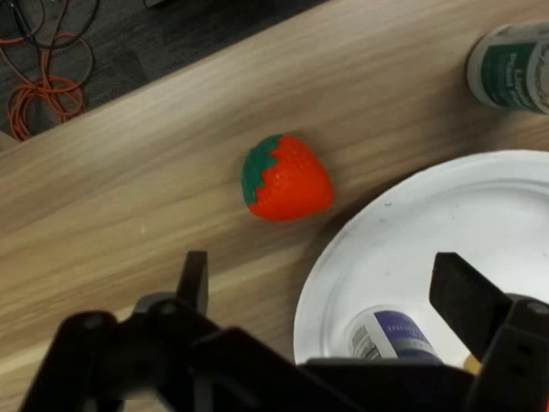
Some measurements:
How much more depth does the purple label at (391, 334) have than the green label at (512, 71)? Roughly is fine. Answer in a sentence.
The camera's distance to the purple label at (391, 334) is greater than its distance to the green label at (512, 71) by 48 millimeters.

What distance is the round plate at (378, 240) from the camera at? Roughly is fine. Answer in a sentence.
The image puts the round plate at (378, 240) at a depth of 250 millimeters.

distance camera the toy strawberry at (291, 181)
Roughly is fine. Answer in a sentence.
The toy strawberry at (291, 181) is at a depth of 205 millimeters.

Compare the point at (301, 158) with the point at (481, 128): which one is closer to the camera? Answer in a sentence.
The point at (301, 158) and the point at (481, 128) differ in depth, and the closer of them is the point at (301, 158).

